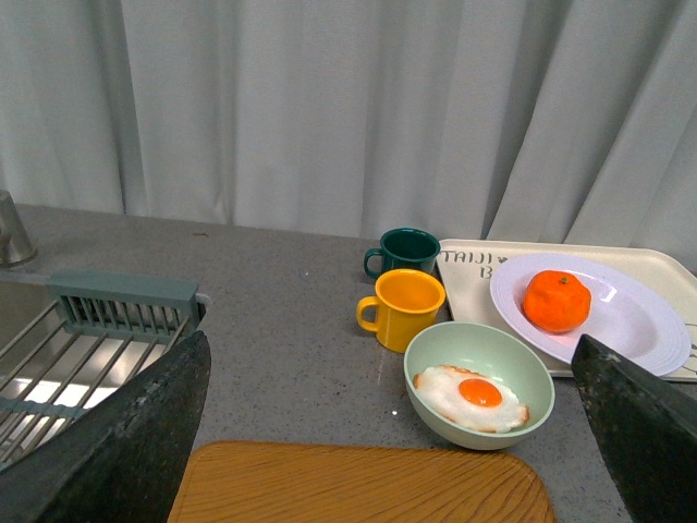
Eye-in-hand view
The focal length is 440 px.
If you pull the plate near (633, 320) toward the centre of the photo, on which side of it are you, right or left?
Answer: left
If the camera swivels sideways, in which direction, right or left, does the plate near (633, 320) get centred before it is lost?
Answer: right
